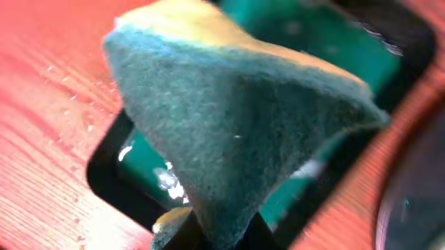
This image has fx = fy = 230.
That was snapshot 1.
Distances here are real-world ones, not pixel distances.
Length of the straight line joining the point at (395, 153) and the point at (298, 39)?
14.7 centimetres
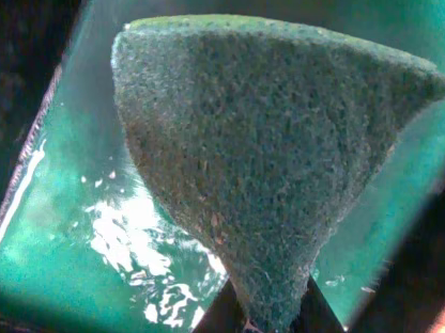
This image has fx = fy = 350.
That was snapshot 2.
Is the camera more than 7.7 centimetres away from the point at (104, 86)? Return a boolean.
true
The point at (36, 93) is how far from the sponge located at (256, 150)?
9.8 centimetres
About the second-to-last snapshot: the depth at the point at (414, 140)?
21.7 centimetres
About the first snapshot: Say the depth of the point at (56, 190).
23.8 centimetres
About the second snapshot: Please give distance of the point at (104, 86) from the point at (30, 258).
7.9 centimetres
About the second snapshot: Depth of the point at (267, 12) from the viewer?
12.6 centimetres
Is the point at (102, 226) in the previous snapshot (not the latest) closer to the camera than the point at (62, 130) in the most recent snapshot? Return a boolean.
false
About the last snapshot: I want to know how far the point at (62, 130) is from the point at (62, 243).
4.8 centimetres
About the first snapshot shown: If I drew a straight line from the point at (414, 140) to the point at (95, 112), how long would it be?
31.9 centimetres
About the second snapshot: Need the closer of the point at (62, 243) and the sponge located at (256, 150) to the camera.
the sponge located at (256, 150)
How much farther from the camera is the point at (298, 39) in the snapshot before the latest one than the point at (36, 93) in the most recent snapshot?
7.9 centimetres
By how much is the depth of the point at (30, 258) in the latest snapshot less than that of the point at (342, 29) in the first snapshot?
5.4 centimetres
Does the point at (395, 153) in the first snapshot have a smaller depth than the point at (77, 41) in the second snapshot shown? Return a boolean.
false
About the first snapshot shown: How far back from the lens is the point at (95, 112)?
22.9 centimetres
